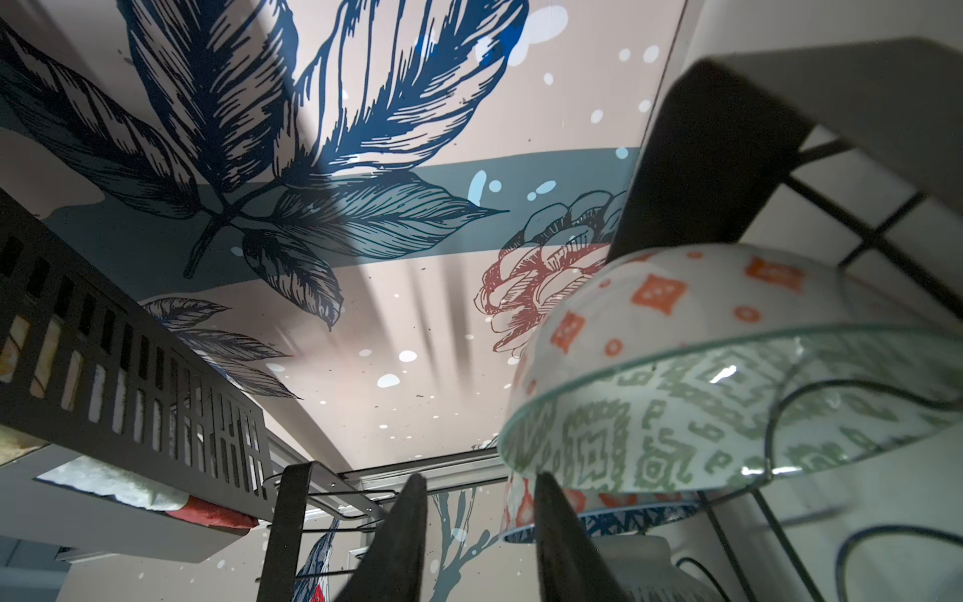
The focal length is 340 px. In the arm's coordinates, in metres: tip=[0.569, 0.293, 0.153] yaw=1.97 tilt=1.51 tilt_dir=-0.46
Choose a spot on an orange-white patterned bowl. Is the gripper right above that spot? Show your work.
Orange-white patterned bowl: at (680, 339)
Spot straight below the gripper: (879, 445)
Gap right in the picture ≈ -0.024 m
Gap up in the picture ≈ 0.045 m
Picture right, in the arm's axes = (cos(yaw), sin(yaw)) = (cos(1.97), sin(1.97)) = (-0.389, 0.921)
Picture up, in the arm's axes = (-sin(yaw), cos(yaw)) = (-0.921, -0.389)
Move = gap right · picture right + gap up · picture up = -0.024 · (-0.389, 0.921) + 0.045 · (-0.921, -0.389) = (-0.032, -0.040) m
New position = tip + move = (0.569, 0.293) + (-0.032, -0.040) = (0.537, 0.253) m
Distance to move = √((-0.032)² + (-0.040)²) = 0.051 m
Lined up (within 0.02 m)? 0.051 ≥ 0.02, so no
